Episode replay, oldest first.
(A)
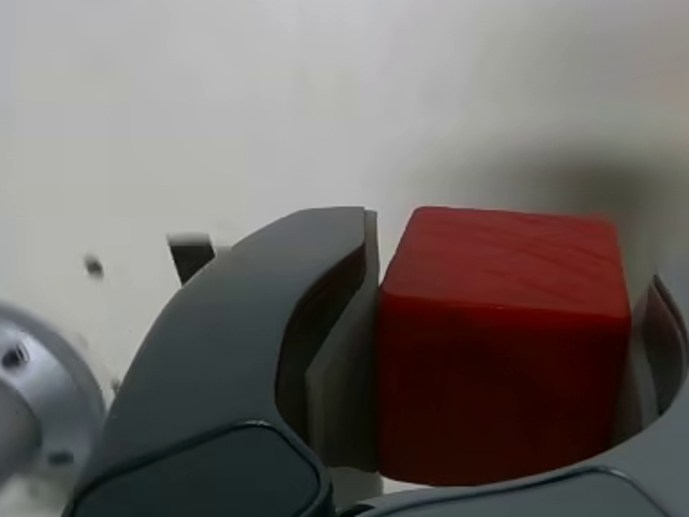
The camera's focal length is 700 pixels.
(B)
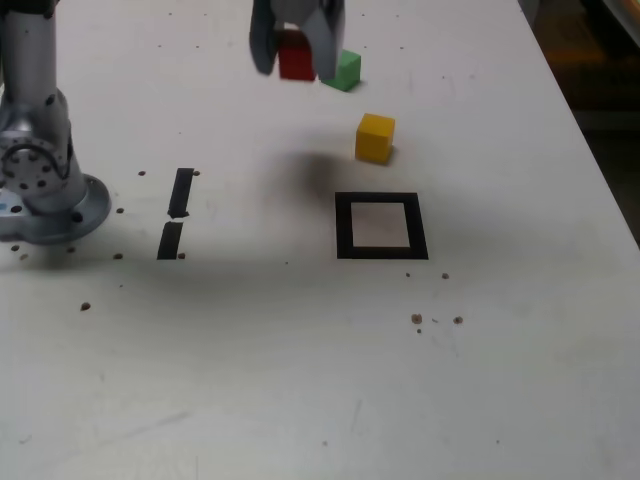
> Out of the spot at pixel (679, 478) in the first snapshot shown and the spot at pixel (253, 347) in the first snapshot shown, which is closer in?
spot at pixel (679, 478) in the first snapshot shown
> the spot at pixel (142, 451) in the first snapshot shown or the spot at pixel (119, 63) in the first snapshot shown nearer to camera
spot at pixel (142, 451) in the first snapshot shown
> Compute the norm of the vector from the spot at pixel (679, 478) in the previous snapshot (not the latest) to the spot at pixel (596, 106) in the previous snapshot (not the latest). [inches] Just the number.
7.5
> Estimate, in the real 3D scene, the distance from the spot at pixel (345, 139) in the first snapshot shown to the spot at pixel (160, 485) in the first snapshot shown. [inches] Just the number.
7.8
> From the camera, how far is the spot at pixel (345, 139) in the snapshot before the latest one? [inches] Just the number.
10.1
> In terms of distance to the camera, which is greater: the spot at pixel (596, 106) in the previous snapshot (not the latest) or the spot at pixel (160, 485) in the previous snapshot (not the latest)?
spot at pixel (596, 106) in the previous snapshot (not the latest)
